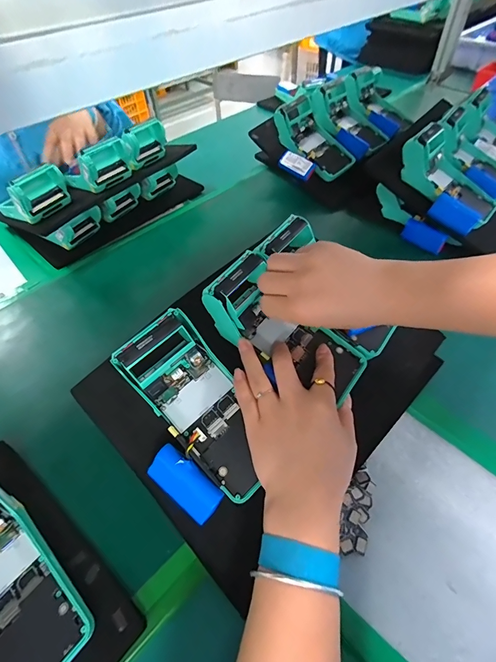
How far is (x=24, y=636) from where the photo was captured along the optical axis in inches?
10.55

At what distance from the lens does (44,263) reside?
2.004 ft

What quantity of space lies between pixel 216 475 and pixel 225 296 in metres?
0.159

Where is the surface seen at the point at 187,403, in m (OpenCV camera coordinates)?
(-0.058, 0.070, 0.334)

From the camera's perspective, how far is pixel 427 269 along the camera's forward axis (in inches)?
11.05

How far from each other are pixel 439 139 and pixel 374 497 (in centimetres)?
54.4

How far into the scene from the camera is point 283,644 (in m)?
0.206

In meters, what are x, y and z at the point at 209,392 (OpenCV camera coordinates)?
(-0.037, 0.060, 0.338)

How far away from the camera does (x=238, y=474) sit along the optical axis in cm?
30.6

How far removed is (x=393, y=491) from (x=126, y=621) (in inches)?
10.47

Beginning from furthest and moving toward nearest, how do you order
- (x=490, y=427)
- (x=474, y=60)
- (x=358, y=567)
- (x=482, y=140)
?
(x=474, y=60), (x=482, y=140), (x=490, y=427), (x=358, y=567)

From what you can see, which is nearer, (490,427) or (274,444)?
(274,444)

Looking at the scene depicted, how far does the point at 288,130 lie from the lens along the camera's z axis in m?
0.681

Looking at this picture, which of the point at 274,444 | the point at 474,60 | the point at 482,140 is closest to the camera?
the point at 274,444

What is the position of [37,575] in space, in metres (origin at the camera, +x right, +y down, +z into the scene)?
(-0.177, 0.206, 0.293)

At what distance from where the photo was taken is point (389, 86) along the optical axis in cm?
108.3

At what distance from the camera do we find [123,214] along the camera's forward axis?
0.683 meters

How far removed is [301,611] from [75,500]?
0.257 metres

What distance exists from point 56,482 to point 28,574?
0.083 meters

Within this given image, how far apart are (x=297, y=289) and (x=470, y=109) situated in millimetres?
577

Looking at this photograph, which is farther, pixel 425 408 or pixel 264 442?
pixel 425 408

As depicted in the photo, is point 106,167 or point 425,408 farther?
point 106,167

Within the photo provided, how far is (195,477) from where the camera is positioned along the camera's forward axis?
29.5 cm
